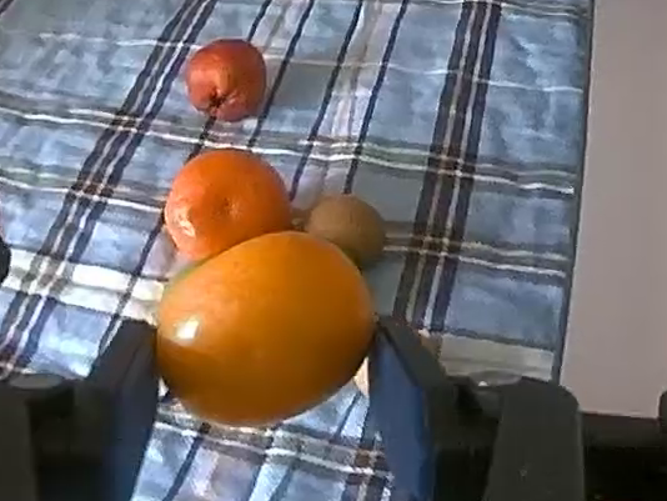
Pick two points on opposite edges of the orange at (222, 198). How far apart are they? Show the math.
Actual span: about 3.9 cm
Opposite edges: (164, 219), (281, 178)
Apparent span = sqrt((281 - 164)^2 + (219 - 178)^2) = 124 px
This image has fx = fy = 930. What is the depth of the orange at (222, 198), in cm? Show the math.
Depth = focal length * actual span / apparent span = 930 * 3.9 / 124 = 29.2 cm
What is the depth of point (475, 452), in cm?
9.2
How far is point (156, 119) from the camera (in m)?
0.36
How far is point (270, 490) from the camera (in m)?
0.23
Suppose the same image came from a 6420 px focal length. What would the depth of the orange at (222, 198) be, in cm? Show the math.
Depth = focal length * actual span / apparent span = 6420 * 3.9 / 124 = 201.9 cm
